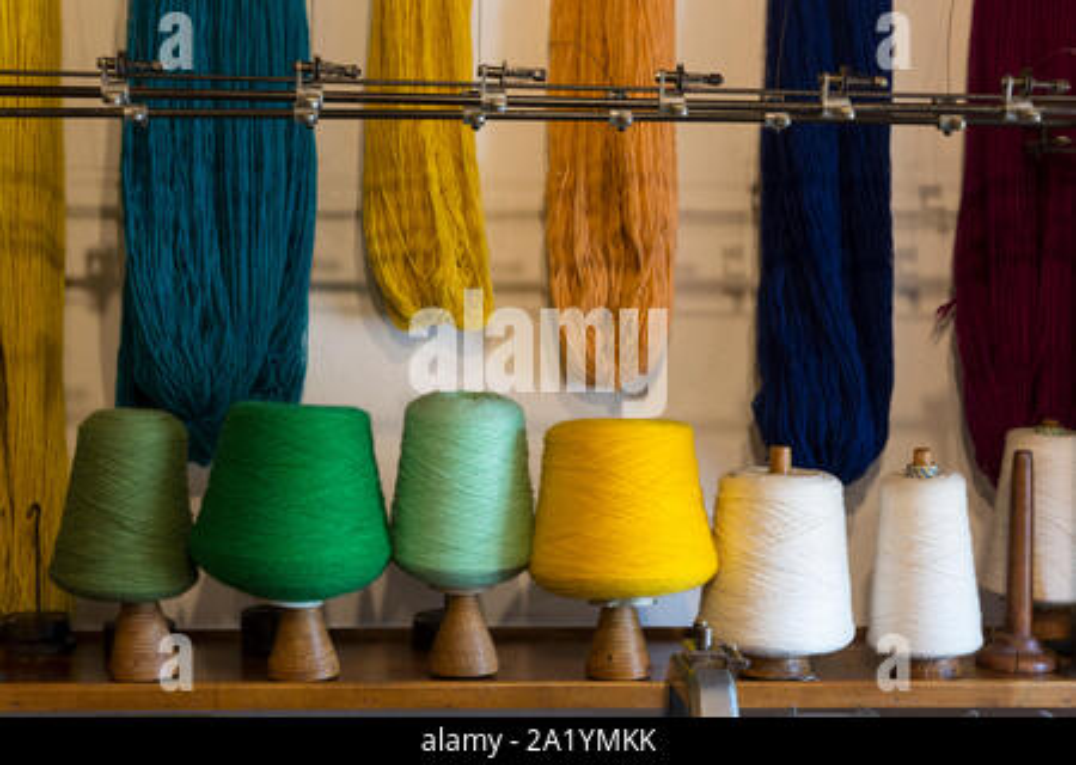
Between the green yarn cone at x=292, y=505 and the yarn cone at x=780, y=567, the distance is 43 cm.
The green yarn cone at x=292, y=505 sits 152 cm from the camera.
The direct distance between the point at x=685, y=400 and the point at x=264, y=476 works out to 47 cm.
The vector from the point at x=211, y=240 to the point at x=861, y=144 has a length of 64 cm.
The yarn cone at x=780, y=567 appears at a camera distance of 157 cm.
